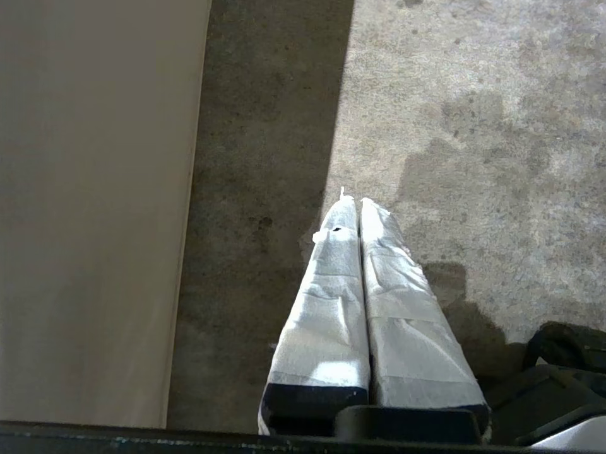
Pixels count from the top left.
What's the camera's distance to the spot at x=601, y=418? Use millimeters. 301 mm.
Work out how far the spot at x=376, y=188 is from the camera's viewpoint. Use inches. 20.9 in.
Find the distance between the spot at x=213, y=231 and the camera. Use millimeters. 548 mm.
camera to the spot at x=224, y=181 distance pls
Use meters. 0.538 m.
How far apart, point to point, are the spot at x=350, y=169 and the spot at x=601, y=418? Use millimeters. 359 mm.
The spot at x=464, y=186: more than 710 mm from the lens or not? No.
